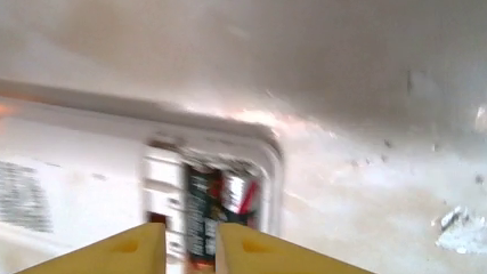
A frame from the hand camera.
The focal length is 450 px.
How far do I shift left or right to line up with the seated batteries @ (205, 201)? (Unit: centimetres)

right: 0.4cm

